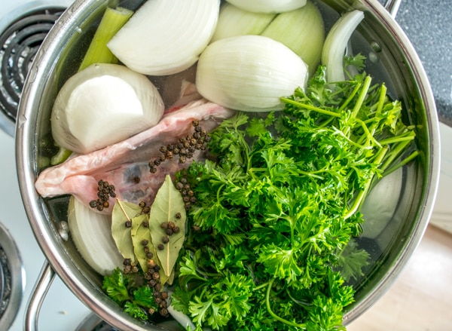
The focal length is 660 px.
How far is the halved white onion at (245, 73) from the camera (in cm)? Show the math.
Edges: (195, 75), (308, 74)
Actual size: about 8.1 cm
Size in pixels = sqrt((308 - 195)^2 + (75 - 74)^2) = 113 px
Distance = focal length * actual size / size in pixels = 660 * 8.1 / 113 = 47.3 cm
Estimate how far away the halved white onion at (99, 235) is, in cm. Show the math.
Edges: (77, 199), (100, 274)
Actual size: about 5.7 cm
Size in pixels = sqrt((100 - 77)^2 + (274 - 199)^2) = 78 px
Distance = focal length * actual size / size in pixels = 660 * 5.7 / 78 = 48.2 cm
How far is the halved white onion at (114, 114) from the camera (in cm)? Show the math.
Edges: (52, 108), (164, 108)
Actual size: about 8.0 cm
Size in pixels = 164 - 52 = 112 px
Distance = focal length * actual size / size in pixels = 660 * 8.0 / 112 = 47.1 cm
